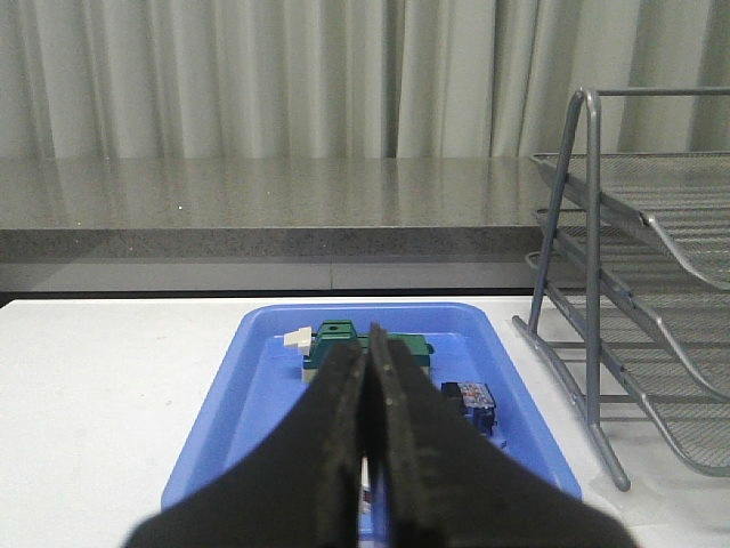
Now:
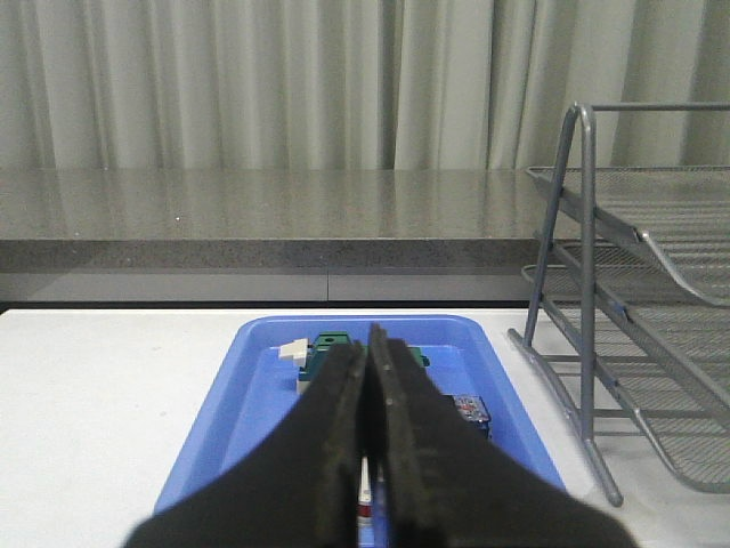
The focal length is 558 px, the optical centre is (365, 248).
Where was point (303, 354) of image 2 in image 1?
[308, 342]
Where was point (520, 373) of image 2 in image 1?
[525, 360]
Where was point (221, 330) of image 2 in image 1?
[226, 319]
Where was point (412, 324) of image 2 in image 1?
[416, 312]
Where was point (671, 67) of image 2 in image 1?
[675, 53]
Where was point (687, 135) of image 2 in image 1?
[691, 122]
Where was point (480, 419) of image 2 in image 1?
[486, 406]
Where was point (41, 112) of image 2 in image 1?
[41, 103]
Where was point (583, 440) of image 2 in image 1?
[589, 425]
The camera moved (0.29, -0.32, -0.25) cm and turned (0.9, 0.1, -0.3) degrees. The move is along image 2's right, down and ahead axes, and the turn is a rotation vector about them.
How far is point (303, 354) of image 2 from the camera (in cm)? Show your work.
Match in image 1: (308, 342)
Lens distortion: small
With the camera's turn undone = (308, 342) rotated by (-0.9, -0.1, 0.3) degrees = (306, 351)
Shift in x = 306 - 303 = 3 px, too small to triangulate
Depth by eye ≈ 51.9 cm
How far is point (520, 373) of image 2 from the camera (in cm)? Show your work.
Match in image 1: (525, 360)
Lens distortion: small
With the camera's turn undone = (525, 360) rotated by (-0.9, -0.1, 0.3) degrees = (524, 370)
Shift in x = 524 - 520 = 4 px, too small to triangulate
Depth by eye ≈ 57.3 cm
